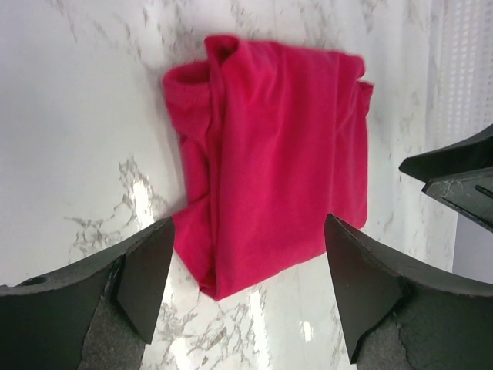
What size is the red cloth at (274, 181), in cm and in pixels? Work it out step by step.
Real span: about 18.8 cm
Opposite edges: (264, 41), (281, 270)
Apparent span = sqrt((281 - 264)^2 + (270 - 41)^2) = 230 px
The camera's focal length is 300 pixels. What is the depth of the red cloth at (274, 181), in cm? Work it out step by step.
Depth = focal length * real span / apparent span = 300 * 18.8 / 230 = 24.5 cm
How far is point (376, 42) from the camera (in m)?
0.365
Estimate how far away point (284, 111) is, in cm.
24.7
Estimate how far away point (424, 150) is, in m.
0.503
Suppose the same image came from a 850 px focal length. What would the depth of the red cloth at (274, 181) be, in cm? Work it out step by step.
Depth = focal length * real span / apparent span = 850 * 18.8 / 230 = 69.5 cm
